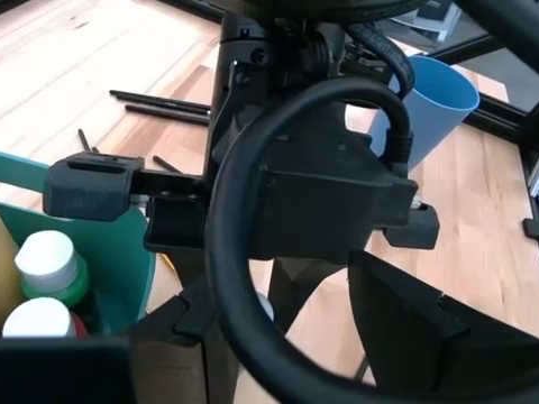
Taking error as where the robot ended minus where it should be, in image x increasing rightward: if it should be at the white cap at column 40, row 319 but ended at the blue cup, is the error negative or positive? Positive
Shove the blue cup away from the white cap at column 40, row 319: does it go right or left in this picture? Right
If the photo were a map with north at the top, would the white cap at column 40, row 319 be south of the blue cup? Yes
Does a band rising from the image's bottom edge touch the white cap at column 40, row 319 before it touches the blue cup? Yes
Suppose the teal bin at column 108, row 241 gets flicked horizontally so it crosses the whole picture before leaving. Does it go left or right? Right
